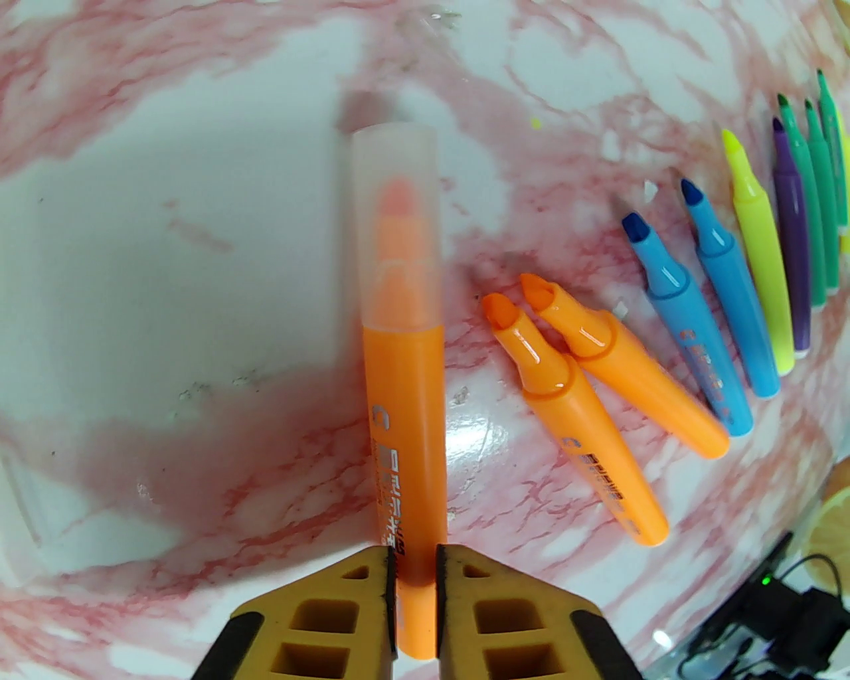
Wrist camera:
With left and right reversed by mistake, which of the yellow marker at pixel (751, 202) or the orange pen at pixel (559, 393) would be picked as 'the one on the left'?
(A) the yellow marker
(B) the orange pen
A
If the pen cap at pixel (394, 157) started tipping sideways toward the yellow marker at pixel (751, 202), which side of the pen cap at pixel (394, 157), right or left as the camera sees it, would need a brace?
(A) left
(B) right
B
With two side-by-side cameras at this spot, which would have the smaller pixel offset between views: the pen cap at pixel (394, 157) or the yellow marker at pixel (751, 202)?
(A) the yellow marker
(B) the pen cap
A
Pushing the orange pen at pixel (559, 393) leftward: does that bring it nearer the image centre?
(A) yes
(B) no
A
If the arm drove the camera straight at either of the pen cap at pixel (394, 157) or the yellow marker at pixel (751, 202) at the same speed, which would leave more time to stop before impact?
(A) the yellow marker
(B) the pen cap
A
